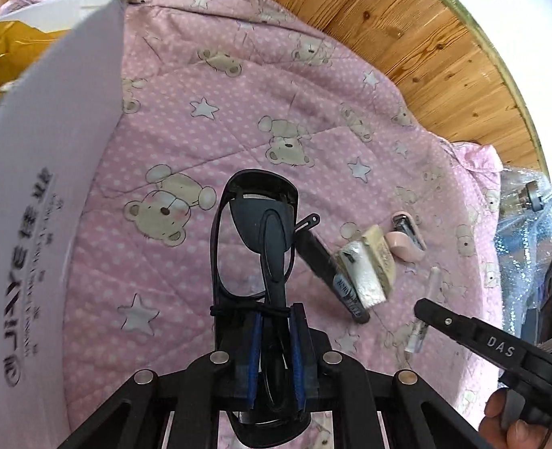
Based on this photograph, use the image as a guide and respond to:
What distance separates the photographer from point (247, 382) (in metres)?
0.064

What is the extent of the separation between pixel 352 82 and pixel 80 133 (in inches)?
12.32

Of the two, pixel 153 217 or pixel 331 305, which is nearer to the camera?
pixel 153 217

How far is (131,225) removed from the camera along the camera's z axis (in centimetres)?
15.7

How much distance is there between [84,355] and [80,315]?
0.095 ft

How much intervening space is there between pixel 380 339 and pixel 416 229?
0.132m

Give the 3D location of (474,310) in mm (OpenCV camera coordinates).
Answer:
(358, 145, 317)

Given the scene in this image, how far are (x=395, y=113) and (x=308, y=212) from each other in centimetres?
24.5

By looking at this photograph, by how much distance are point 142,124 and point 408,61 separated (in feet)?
1.229

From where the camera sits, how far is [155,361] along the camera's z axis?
0.446 feet

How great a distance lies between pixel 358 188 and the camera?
25.9 centimetres

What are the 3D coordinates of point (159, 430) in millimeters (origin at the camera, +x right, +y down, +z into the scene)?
(-35, 59, 47)

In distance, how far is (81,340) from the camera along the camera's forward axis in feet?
0.384

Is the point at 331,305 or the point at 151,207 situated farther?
the point at 331,305

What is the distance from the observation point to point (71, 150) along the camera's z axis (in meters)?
0.100

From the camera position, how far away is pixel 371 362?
0.666 feet

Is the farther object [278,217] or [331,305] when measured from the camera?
[331,305]

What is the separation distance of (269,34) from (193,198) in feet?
0.781

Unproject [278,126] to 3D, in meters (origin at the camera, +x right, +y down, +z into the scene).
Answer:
(0.003, -0.099, 0.236)

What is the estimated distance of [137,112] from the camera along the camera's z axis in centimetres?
18.1

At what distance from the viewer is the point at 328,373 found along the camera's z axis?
68mm

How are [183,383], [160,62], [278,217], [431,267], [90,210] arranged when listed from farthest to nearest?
[431,267] → [160,62] → [90,210] → [278,217] → [183,383]

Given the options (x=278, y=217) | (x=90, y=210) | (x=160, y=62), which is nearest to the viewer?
(x=278, y=217)
